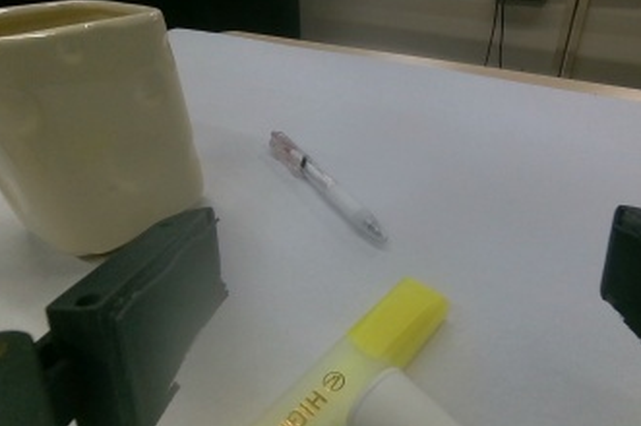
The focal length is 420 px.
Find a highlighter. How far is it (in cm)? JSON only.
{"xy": [355, 392], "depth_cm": 13.6}
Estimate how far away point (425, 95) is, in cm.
39.6
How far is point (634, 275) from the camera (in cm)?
8.3
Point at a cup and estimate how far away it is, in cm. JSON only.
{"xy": [78, 128], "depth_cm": 17.6}
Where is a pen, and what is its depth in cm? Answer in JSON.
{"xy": [289, 153], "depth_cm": 28.9}
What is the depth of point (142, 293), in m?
0.063
